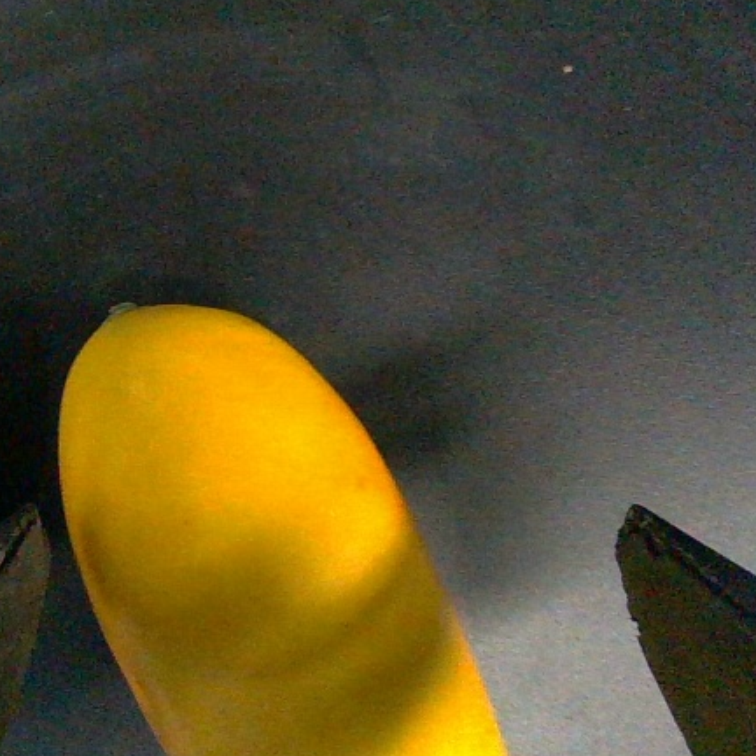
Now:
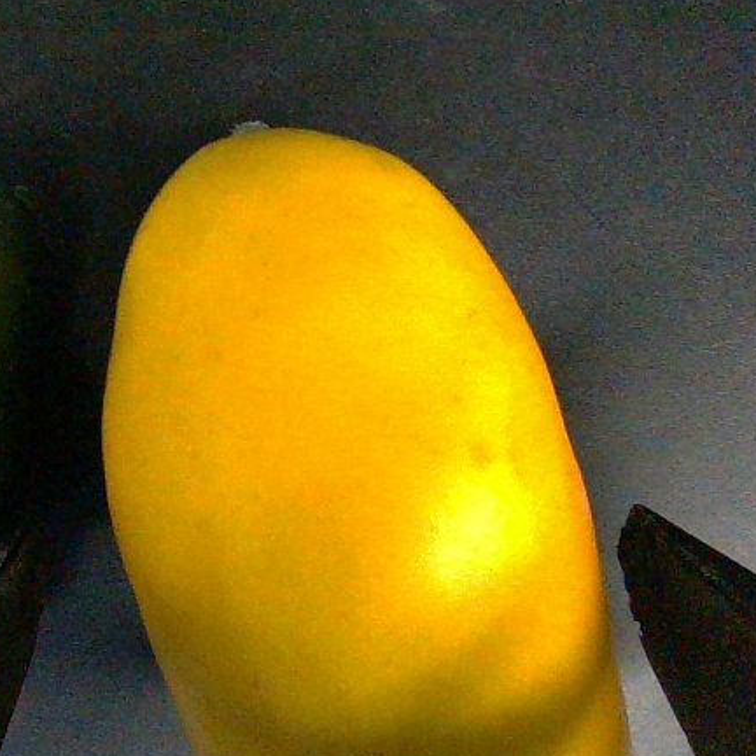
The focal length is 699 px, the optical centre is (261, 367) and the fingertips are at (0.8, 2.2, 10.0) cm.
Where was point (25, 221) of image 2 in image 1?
out of view
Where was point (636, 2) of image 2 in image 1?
[397, 172]
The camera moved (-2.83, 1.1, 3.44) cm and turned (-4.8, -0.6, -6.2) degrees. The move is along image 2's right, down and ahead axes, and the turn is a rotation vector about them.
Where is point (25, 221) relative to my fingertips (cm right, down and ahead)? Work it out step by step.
Match in image 1: out of view, so can't triangulate
Depth by eye ≈ 11.5 cm
Right of the camera = (x - centre x) * depth / focal length = (25 - 261) * 11.5 / 699 = -3.9 cm
Down from the camera = (y - centre y) * depth / focal length = (221 - 367) * 11.5 / 699 = -2.4 cm
From the fingertips = (right, down, depth) - fingertips = (-3.9, -2.4, 11.5) - (0.8, 2.2, 10.0) = (-4.7, -4.6, 1.5) cm
Between the fingers? no
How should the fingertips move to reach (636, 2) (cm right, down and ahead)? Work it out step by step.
Match in image 1: (397, 172)
Lens distortion: small
With the camera's turn undone = (397, 172) rotated by (4.8, 0.6, 6.2) degrees = (432, 124)
Shift in x = 432 - 636 = -204 px
Pixels from centre = 432 - 261 = 171 px
Depth = (focal length * move right - pixels from centre * move ahead) / shift = (699 * (-2.83) - 171 * 3.44) / (-204) = (-1978.17 - 588.24) / (-204) = -2566.41 / (-204) = 12.6 cm
Right of the camera = (x - centre x) * depth / focal length = (636 - 261) * 12.6 / 699 = 6.8 cm
Down from the camera = (y - centre y) * depth / focal length = (2 - 367) * 12.6 / 699 = -6.6 cm
From the fingertips = (right, down, depth) - fingertips = (6.8, -6.6, 12.6) - (0.8, 2.2, 10.0) = (6.0, -8.8, 2.6) cm
Between the fingers? no
